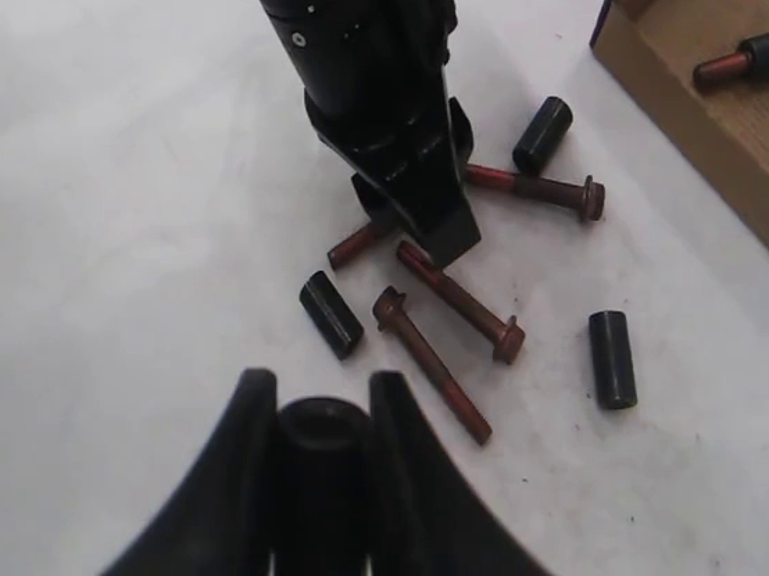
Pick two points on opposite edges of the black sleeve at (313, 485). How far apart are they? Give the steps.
True span ≈ 1.3 cm
Opposite edges: (280, 485), (371, 487)
Span in the image = sqrt((371 - 280)^2 + (487 - 485)^2) = 91 px
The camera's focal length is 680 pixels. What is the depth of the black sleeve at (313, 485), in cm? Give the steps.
Depth = focal length * true span / span in the image = 680 * 1.3 / 91 = 9.7 cm
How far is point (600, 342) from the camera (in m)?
0.286
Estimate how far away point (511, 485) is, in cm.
28.2
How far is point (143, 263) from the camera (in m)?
0.341
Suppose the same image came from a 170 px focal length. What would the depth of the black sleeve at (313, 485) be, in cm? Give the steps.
Depth = focal length * true span / span in the image = 170 * 1.3 / 91 = 2.4 cm
